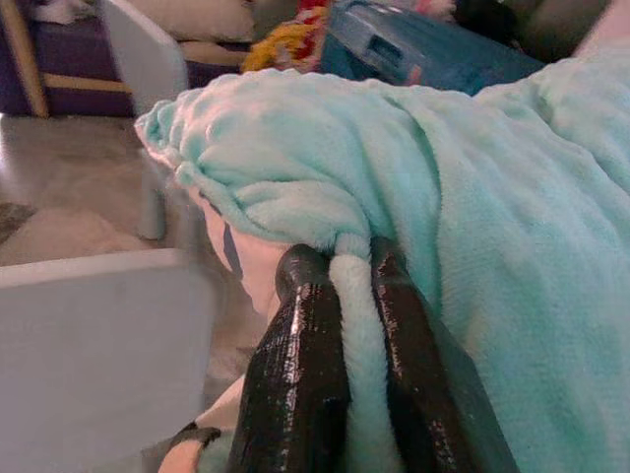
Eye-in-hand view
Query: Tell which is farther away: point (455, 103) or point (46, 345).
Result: point (46, 345)
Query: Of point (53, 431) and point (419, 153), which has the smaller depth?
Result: point (419, 153)
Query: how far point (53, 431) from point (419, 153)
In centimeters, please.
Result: 34.4 cm
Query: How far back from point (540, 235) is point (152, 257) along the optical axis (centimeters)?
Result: 18.9 cm
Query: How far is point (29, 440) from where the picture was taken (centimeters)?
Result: 29.7 cm
